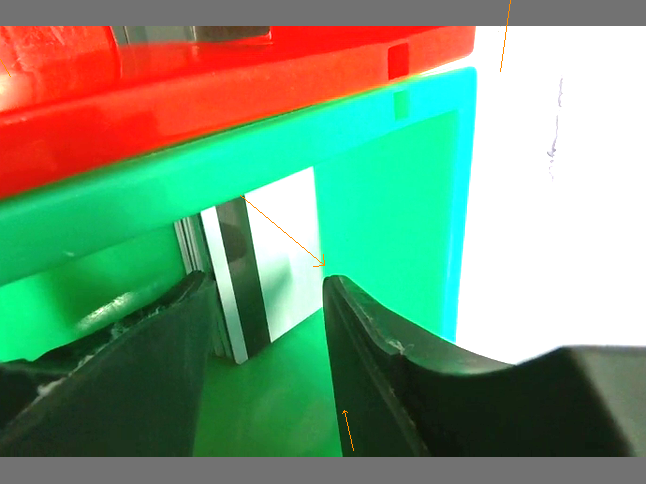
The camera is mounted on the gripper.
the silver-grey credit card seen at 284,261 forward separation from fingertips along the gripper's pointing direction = 18 millimeters
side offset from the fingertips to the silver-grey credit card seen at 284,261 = right by 6 millimeters
